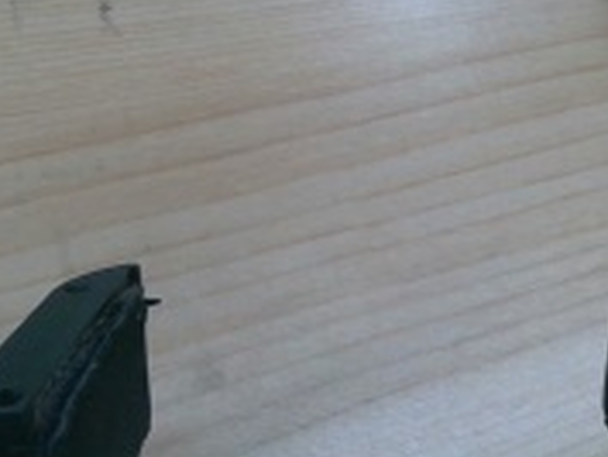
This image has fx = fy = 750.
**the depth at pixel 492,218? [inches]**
6.6 in

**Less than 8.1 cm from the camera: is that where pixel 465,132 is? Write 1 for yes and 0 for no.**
0

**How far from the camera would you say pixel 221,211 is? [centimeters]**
15.9 cm

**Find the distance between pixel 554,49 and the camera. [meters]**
0.200 m

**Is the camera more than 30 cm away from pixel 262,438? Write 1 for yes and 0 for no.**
0

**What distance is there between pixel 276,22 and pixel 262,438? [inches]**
4.3 in

